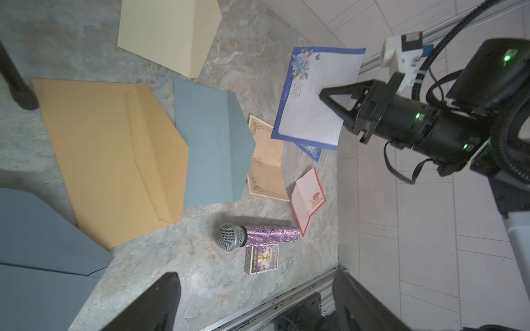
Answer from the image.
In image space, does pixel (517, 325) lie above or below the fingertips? below
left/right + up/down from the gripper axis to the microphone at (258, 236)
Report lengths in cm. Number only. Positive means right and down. [0.2, 19.5]
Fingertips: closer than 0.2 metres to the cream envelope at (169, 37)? no
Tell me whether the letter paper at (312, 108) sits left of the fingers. no
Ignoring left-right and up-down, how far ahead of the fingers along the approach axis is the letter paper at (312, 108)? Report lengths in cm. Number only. 26.5
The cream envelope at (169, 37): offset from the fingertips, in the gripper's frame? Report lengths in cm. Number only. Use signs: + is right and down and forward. [-15.2, -14.2, 32.5]
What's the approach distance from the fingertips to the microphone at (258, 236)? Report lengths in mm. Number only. 227
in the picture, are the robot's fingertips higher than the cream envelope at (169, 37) no
